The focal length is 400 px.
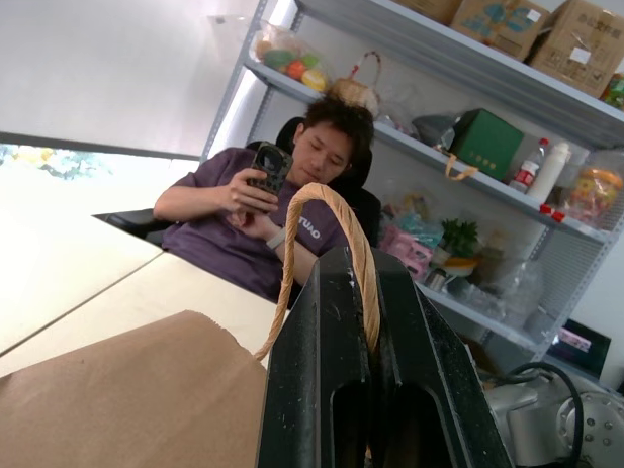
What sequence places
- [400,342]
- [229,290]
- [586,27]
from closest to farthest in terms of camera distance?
[400,342], [229,290], [586,27]

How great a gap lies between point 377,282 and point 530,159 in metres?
1.545

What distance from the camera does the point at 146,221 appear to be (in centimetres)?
99.0

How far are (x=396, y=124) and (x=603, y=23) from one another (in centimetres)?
68.3

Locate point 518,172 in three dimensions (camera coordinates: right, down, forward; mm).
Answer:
(728, -218, 1400)

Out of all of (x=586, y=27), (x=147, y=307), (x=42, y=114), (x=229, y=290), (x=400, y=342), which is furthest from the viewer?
(x=586, y=27)

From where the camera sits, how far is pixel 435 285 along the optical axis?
60.96 inches

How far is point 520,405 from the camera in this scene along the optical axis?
315 millimetres

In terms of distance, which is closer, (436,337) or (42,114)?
(436,337)

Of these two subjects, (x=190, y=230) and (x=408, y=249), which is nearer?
(x=190, y=230)

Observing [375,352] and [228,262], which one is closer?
[375,352]

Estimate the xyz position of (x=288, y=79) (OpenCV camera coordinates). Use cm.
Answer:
(-8.1, -54.1, 139.1)

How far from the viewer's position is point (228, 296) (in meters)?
0.617

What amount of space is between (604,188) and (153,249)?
4.792 ft

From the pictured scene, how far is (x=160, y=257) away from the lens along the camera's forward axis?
2.082 ft

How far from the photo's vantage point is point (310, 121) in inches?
39.73

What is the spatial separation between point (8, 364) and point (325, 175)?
0.801 metres

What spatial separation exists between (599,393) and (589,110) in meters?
1.289

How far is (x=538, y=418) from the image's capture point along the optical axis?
30.2cm

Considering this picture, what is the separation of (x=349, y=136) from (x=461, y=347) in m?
0.963

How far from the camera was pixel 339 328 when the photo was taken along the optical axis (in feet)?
0.207

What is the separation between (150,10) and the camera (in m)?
1.018

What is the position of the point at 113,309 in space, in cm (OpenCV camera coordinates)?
(-22.4, 8.6, 44.8)
